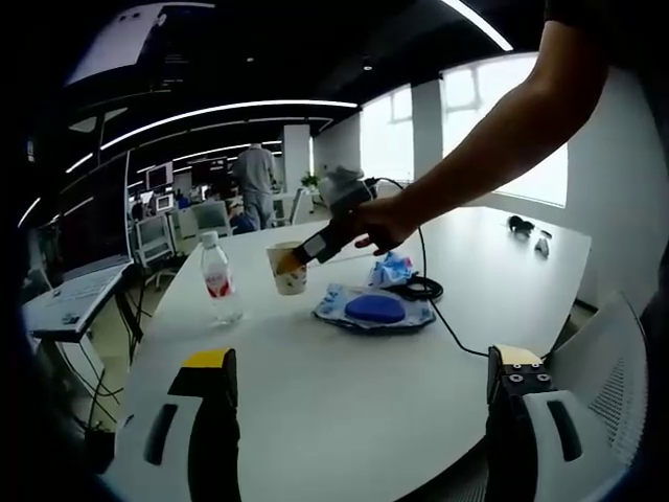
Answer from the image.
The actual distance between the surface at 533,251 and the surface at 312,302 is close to 85.4 cm.
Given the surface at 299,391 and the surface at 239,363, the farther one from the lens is the surface at 239,363.
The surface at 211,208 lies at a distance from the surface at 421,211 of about 229.5 cm.
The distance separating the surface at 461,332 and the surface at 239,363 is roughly 36.5 cm.
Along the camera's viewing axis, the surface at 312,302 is 44.6 cm out.
